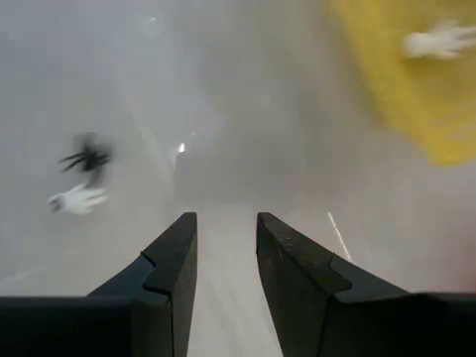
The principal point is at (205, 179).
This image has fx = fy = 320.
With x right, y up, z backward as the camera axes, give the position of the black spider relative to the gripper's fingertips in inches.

-3.2, 1.3, -3.8

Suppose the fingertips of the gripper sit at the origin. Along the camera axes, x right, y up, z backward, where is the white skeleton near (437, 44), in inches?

4.3, 3.4, -2.1

